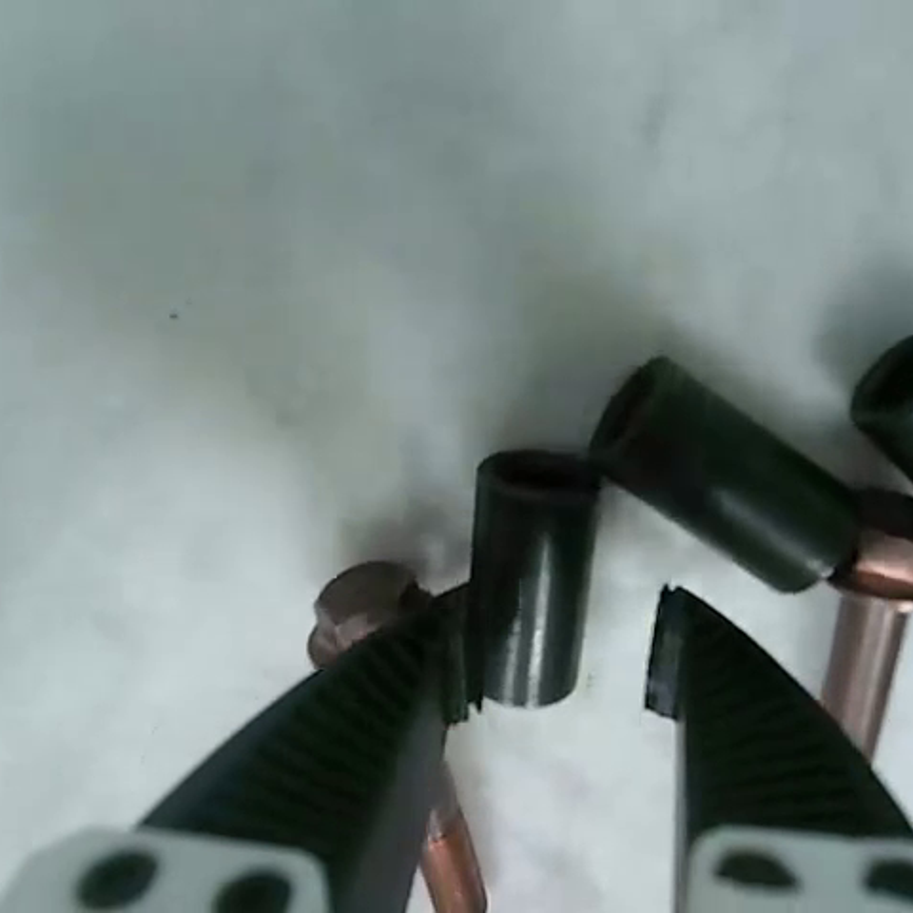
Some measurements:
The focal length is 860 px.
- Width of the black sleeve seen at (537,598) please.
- roughly 1.8 cm
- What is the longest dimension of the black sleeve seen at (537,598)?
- roughly 4.0 cm
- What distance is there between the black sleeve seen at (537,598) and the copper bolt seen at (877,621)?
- roughly 5.6 cm
